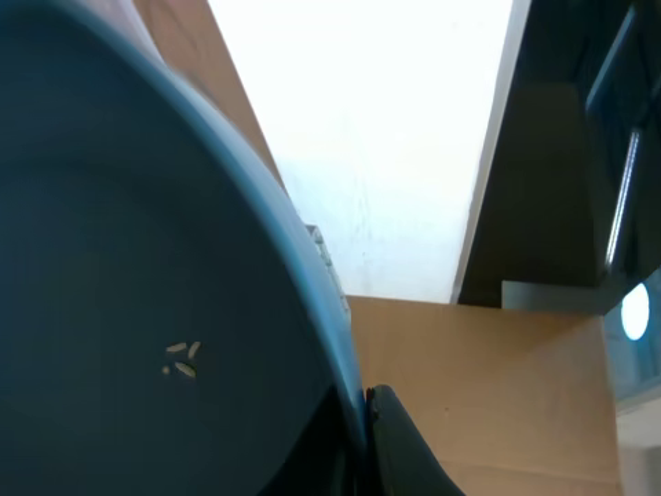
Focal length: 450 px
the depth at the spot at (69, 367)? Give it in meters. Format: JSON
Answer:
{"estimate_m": 0.155}
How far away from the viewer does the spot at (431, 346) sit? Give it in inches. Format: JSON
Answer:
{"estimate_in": 48.3}
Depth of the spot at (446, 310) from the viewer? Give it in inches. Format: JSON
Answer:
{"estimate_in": 50.0}
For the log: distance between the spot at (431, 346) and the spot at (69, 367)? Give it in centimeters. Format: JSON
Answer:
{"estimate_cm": 115.8}
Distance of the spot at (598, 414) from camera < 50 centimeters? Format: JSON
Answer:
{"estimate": false}
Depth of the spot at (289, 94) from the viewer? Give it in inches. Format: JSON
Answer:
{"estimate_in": 25.5}
